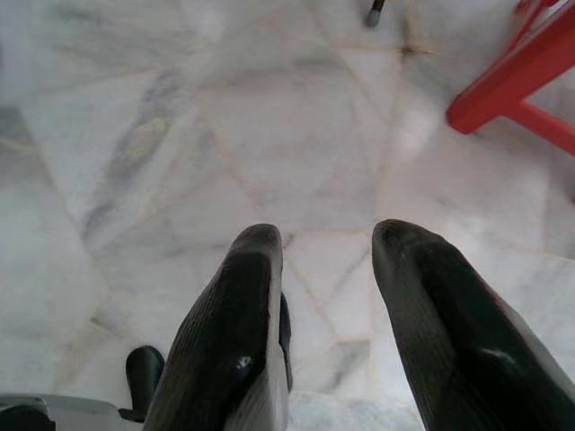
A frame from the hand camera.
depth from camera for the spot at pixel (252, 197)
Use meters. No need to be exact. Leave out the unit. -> 0.70
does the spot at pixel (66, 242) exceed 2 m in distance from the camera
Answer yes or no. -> No
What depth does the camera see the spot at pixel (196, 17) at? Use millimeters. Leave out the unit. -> 819
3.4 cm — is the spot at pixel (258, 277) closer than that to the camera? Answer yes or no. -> No
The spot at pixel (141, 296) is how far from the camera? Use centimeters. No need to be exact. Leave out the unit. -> 67
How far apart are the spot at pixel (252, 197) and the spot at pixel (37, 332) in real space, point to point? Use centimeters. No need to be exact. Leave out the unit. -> 46
